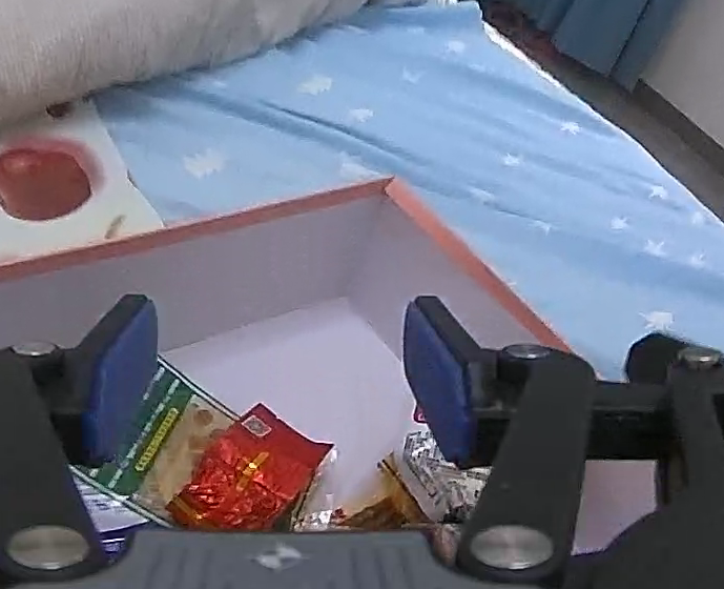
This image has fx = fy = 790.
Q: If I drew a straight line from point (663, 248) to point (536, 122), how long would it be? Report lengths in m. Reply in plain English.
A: approx 0.226 meters
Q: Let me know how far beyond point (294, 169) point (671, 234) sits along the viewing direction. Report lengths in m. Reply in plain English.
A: By about 0.140 meters.
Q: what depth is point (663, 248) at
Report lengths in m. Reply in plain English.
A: Depth: 0.808 meters.
